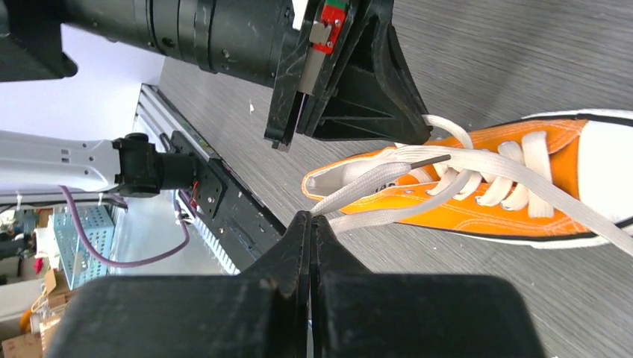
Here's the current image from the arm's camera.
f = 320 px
more distant: the spot at (593, 102) or the spot at (449, 112) = the spot at (449, 112)
the spot at (222, 34) vs the spot at (314, 23) nearer = the spot at (314, 23)
the spot at (580, 268) or the spot at (332, 89) farther away = the spot at (580, 268)
lens-to-spot at (74, 243) distance = 34 inches
